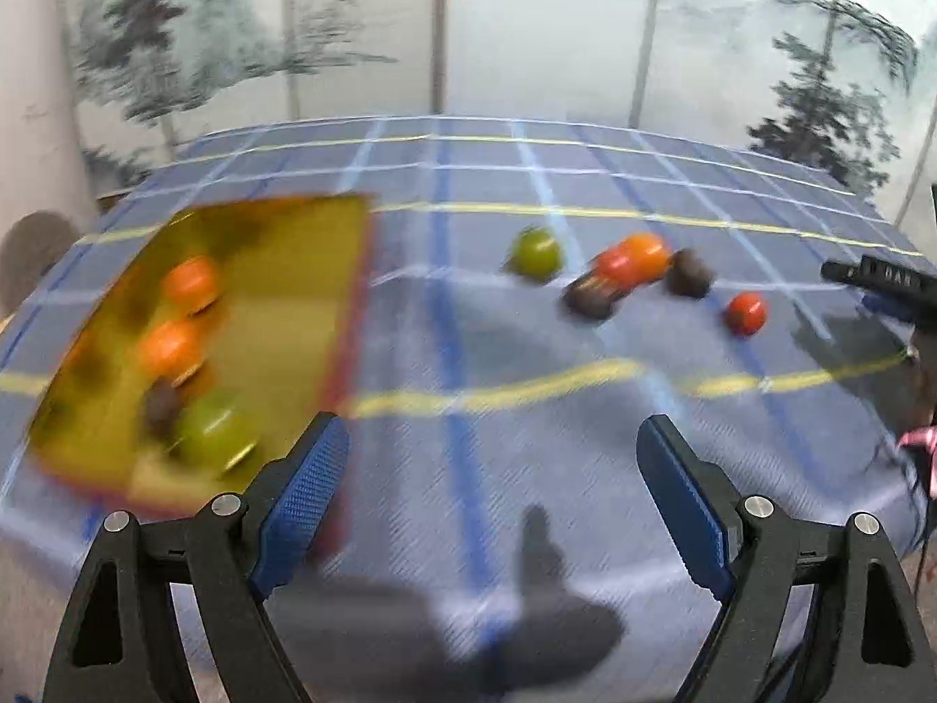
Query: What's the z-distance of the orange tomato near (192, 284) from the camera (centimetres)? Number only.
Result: 24.1
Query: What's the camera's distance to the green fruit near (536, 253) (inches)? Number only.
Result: 11.6
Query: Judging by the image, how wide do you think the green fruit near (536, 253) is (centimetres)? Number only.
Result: 3.7
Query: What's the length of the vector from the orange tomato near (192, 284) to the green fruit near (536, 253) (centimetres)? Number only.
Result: 24.5
